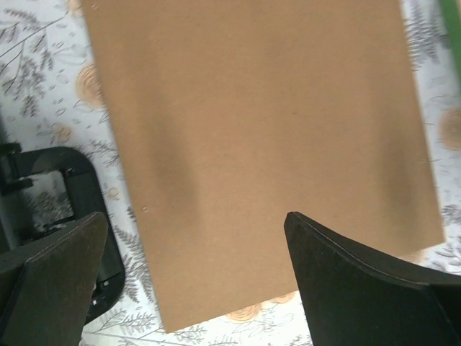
The brown backing board @ (260, 94): left or right of the hand?
right

how far do I still have to push forward to be even with the brown backing board @ (260, 94)
I need it in cm. Just the number.
16.4

